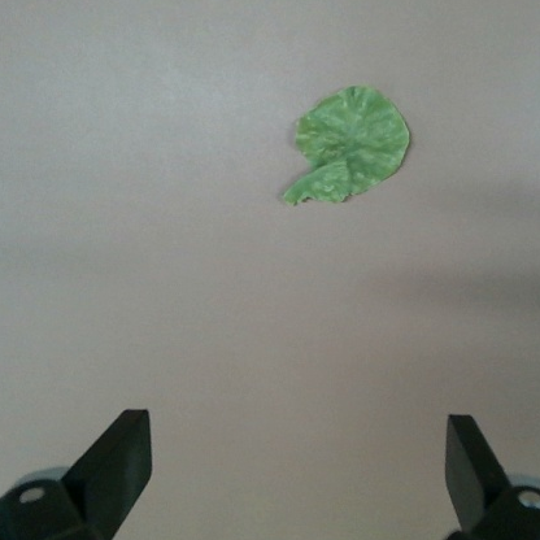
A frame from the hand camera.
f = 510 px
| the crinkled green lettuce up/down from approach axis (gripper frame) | 0.145 m up |
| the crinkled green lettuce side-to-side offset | 0.030 m right |
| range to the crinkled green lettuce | 0.526 m |
